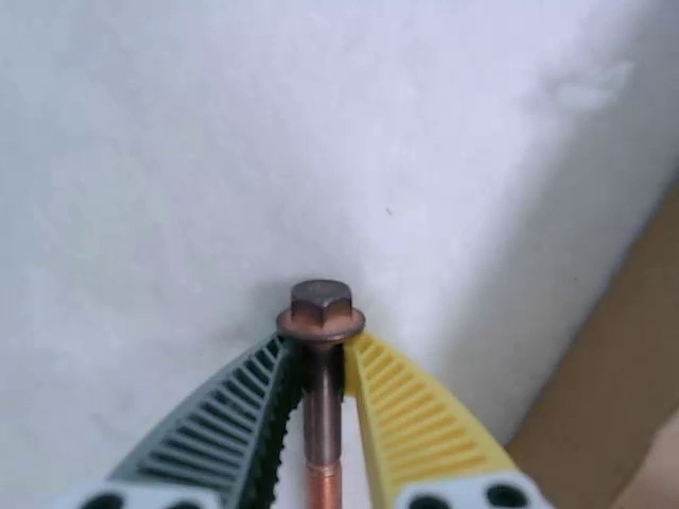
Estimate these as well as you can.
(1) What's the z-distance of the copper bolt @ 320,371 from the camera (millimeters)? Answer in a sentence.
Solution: The z-distance from the camera to the copper bolt @ 320,371 is 120 mm.
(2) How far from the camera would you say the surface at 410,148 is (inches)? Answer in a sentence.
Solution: The range from the camera to the surface at 410,148 is 5.3 in.
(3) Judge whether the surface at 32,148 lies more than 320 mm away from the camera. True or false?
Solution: False.
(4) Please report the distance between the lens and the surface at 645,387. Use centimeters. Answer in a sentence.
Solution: Looking through the camera, the surface at 645,387 is about 11.3 cm away.
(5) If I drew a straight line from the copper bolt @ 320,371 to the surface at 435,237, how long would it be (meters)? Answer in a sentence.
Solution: The distance from the copper bolt @ 320,371 to the surface at 435,237 is 0.052 m.
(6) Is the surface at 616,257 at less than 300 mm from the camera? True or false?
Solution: True.
